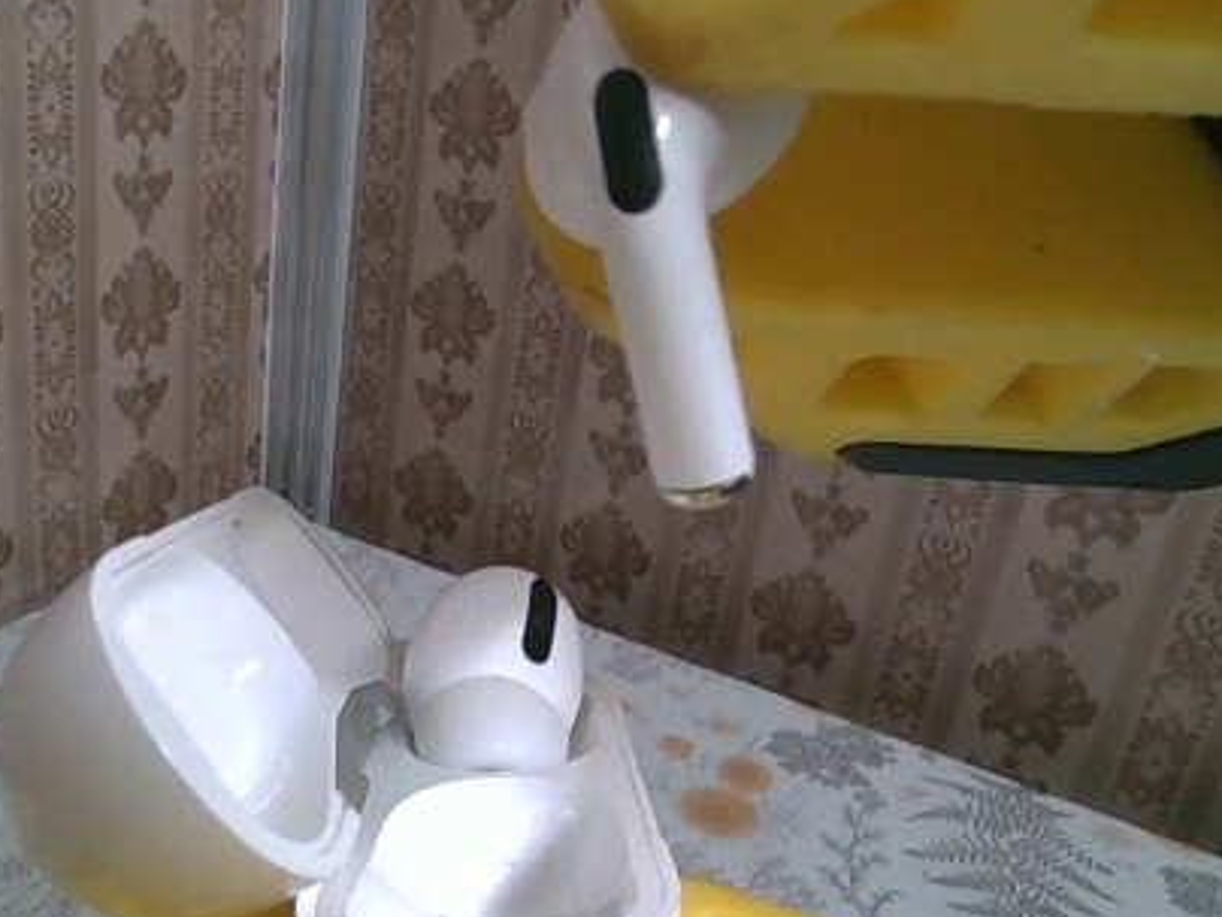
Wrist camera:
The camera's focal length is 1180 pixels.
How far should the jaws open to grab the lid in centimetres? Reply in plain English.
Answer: 2.1 cm
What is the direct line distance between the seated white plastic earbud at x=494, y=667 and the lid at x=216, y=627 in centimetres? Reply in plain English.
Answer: ~1.9 cm
